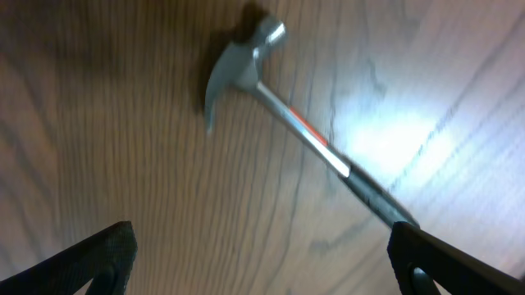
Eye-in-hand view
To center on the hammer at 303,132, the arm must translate right.
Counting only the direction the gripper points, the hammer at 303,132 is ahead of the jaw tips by 7.7cm.
